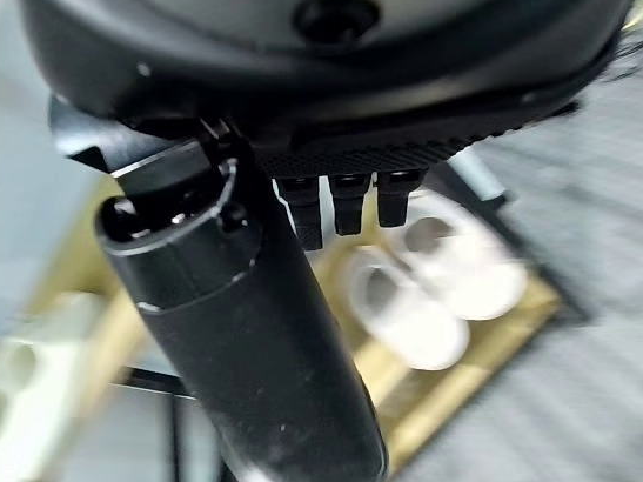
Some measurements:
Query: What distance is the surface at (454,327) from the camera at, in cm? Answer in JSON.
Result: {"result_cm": 45.2}
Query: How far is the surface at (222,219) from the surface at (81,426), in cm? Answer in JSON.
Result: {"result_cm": 39.2}
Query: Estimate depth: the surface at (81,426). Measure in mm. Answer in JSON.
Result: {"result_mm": 326}
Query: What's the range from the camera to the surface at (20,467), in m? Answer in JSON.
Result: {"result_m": 0.328}
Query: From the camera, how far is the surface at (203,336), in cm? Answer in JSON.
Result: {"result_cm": 5.9}
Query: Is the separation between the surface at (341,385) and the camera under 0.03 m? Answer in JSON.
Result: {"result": false}
